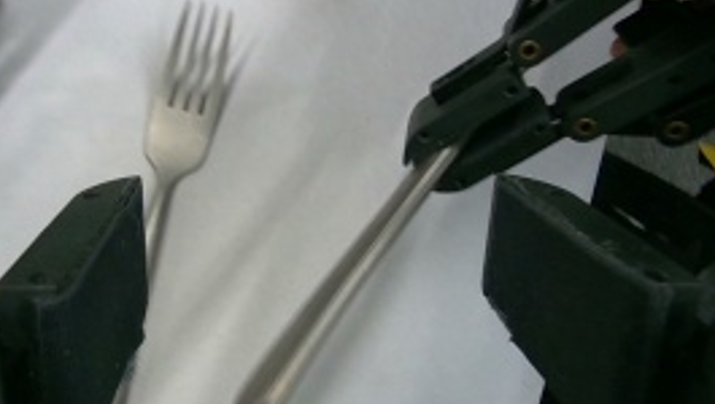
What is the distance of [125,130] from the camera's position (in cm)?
20.6

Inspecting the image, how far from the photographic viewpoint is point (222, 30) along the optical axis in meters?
0.23

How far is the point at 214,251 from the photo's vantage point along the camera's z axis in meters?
0.20

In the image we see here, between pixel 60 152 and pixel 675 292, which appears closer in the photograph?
pixel 675 292

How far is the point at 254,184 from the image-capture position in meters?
0.22

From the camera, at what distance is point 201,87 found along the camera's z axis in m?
0.22

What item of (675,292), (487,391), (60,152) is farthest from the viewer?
(487,391)

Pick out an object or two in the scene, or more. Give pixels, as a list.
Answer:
- table knife (335, 297)

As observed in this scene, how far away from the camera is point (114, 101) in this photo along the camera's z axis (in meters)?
0.21

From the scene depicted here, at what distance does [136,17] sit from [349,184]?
108 mm

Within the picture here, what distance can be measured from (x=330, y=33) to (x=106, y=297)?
0.631ft

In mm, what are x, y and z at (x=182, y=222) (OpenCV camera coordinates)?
(-63, 7, 203)

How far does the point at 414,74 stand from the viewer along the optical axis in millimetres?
254

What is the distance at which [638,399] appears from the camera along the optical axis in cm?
7.5

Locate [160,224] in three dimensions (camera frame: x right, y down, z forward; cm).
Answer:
(-6.9, 0.8, 19.9)

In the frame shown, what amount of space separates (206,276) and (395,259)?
0.231 feet

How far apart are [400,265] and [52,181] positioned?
5.10 inches

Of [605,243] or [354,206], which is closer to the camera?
[605,243]
